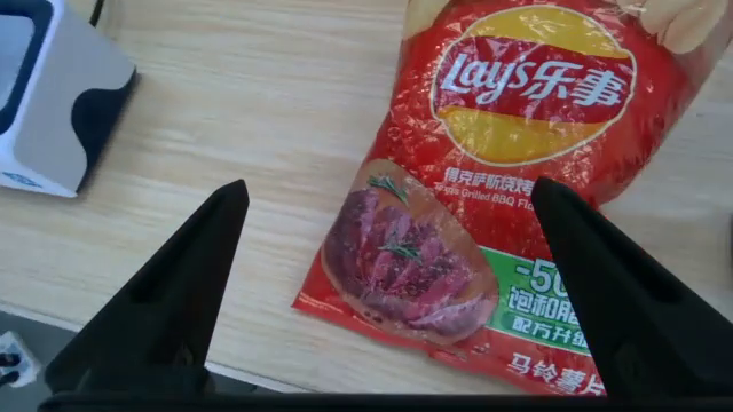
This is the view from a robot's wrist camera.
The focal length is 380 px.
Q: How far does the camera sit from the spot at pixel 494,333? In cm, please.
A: Roughly 15.1 cm.
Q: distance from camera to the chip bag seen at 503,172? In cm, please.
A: Roughly 15.1 cm from the viewpoint.
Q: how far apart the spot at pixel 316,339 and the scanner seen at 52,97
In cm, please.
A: 22.2 cm
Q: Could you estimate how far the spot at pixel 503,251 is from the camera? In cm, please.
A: It's about 14.9 cm away.
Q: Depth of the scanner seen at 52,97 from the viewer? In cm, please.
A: The scanner seen at 52,97 sits about 23.0 cm away.
